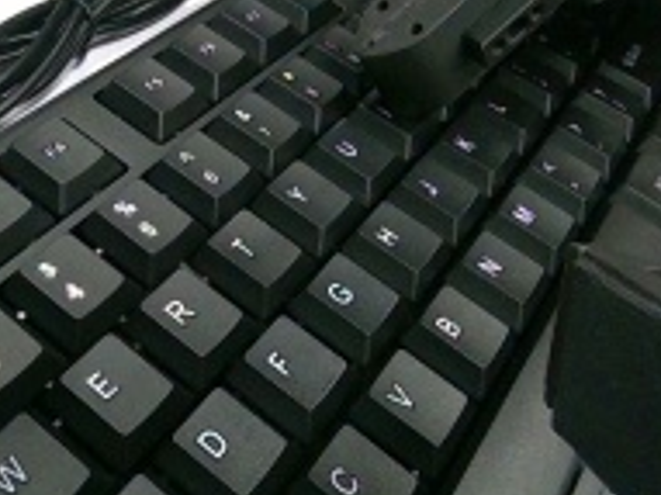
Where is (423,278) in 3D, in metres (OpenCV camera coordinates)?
(0.017, 0.006, 0.152)

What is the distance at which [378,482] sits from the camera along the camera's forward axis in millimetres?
120

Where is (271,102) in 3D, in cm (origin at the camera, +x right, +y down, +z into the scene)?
(-1.3, -3.3, 16.9)

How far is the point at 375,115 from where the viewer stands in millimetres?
174

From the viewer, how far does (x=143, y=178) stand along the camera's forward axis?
0.476 ft

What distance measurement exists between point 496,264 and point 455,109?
5.0 cm

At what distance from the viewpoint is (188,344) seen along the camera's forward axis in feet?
0.403

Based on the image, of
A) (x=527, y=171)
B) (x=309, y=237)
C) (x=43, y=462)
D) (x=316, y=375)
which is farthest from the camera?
(x=527, y=171)

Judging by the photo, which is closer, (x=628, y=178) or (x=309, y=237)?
(x=309, y=237)

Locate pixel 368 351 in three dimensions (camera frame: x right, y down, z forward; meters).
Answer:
(0.006, 0.018, 0.137)

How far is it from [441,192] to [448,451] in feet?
0.188

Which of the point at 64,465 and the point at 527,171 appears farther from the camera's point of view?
the point at 527,171

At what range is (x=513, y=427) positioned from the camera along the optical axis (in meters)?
0.136

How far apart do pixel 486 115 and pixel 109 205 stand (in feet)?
0.315

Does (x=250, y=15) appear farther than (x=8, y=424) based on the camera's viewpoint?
Yes

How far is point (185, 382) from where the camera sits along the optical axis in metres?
0.123

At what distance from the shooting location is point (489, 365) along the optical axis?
0.465ft

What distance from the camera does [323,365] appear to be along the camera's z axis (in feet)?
0.424

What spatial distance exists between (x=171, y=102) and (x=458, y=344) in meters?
0.075

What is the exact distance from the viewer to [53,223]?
13.3 centimetres

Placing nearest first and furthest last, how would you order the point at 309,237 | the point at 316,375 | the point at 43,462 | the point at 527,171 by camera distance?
1. the point at 43,462
2. the point at 316,375
3. the point at 309,237
4. the point at 527,171

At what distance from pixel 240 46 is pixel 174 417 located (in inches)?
3.78

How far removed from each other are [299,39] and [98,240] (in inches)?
3.26
